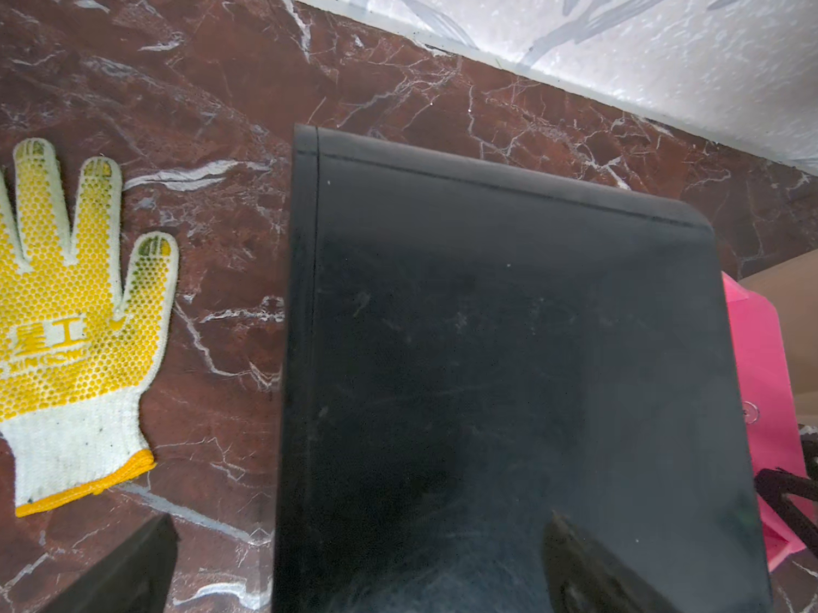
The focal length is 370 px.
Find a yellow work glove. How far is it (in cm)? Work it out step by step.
Position in the image: (59, 341)
Opposite edges: (15, 176), (135, 476)
Span in the image = √((135 - 15)² + (476 - 176)²) = 323 px
Physical span ≈ 21.1 cm
Distance = focal length × physical span / span in the image = 370 × 21.1 / 323 = 24.2 cm
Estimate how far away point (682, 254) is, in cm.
15.8
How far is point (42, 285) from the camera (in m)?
0.248
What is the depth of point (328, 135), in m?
0.125
